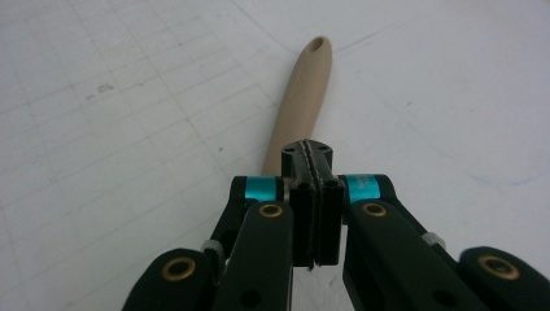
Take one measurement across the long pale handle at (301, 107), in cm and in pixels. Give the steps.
Physical size ≈ 2.2 cm
Opposite edges: (281, 101), (317, 113)
Size in the image = √((317 − 281)² + (113 − 101)²) = 38 px
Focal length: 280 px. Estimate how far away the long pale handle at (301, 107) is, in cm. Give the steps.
Distance from the camera = focal length × physical size / size in the image = 280 × 2.2 / 38 = 16.2 cm
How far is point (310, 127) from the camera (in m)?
0.157
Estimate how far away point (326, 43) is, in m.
0.177
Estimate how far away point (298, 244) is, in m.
0.077
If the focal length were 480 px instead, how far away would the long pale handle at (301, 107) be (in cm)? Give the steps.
Distance from the camera = focal length × physical size / size in the image = 480 × 2.2 / 38 = 27.8 cm
